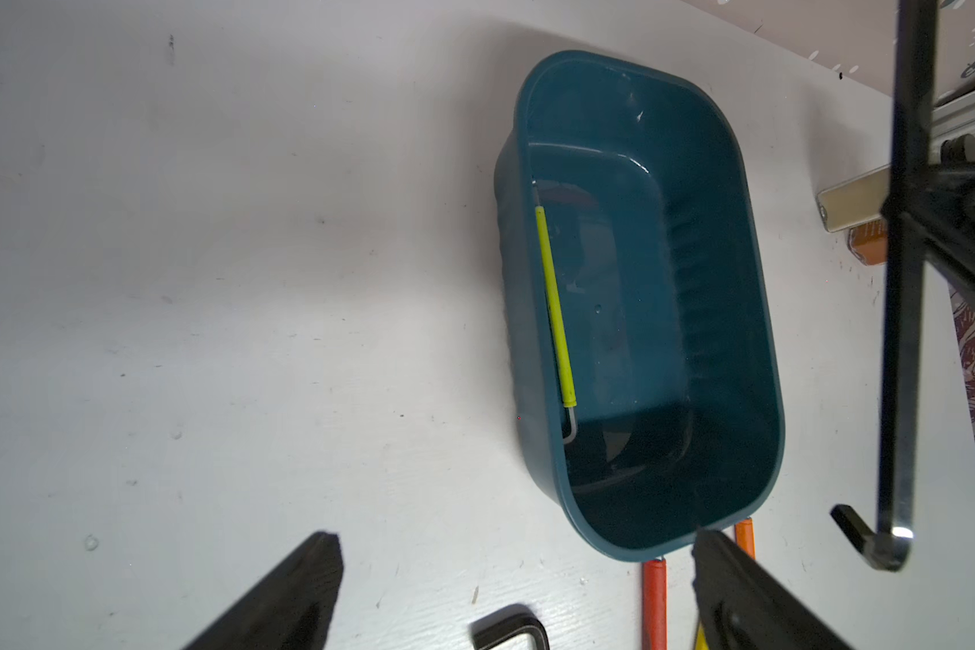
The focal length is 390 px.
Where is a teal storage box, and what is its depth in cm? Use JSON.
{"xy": [623, 142], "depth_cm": 27.8}
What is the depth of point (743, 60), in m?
0.38
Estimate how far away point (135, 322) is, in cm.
16.8
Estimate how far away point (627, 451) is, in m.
0.26
